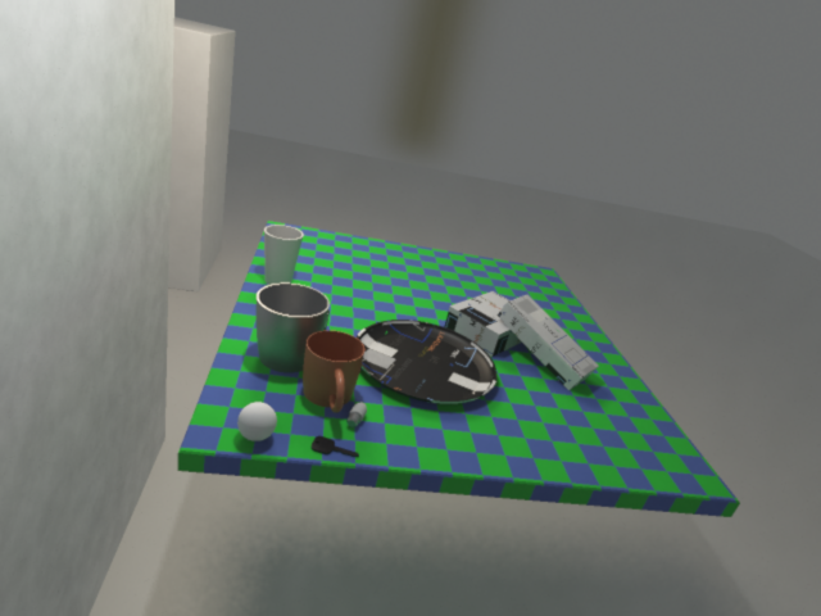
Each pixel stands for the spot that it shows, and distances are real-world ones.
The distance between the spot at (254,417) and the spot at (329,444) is 3.7 inches.
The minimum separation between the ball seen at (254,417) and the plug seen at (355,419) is 3.5 inches.
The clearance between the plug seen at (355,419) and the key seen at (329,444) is 1.3 inches.
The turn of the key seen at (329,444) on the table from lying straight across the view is 11 degrees.
